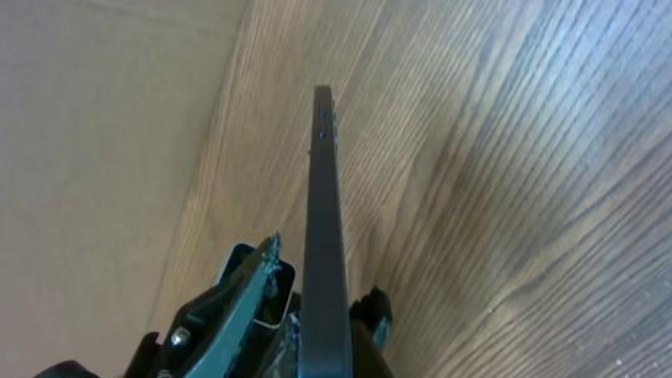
distance between the cardboard wall at 69,118 and the spot at 651,132:
472 millimeters
the cardboard wall at 69,118 distance from viewpoint:
381 millimeters
range to the spot at 651,132:
243 millimeters
